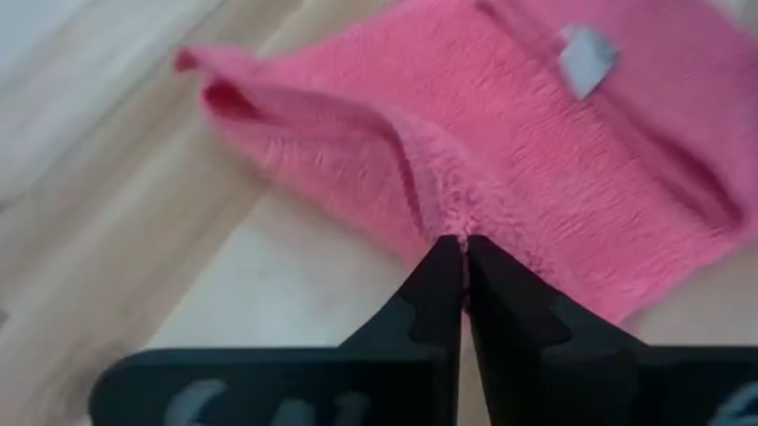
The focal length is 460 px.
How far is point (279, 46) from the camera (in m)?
0.195
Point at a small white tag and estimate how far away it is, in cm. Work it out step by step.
Location: (583, 58)
Edges: (562, 38), (603, 79)
Apparent span = √((603 − 562)² + (79 − 38)²) = 58 px
True span ≈ 2.4 cm
Distance from the camera = focal length × true span ÷ apparent span = 460 × 2.4 ÷ 58 = 19.0 cm
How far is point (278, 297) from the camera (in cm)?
14.6
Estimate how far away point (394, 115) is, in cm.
14.9
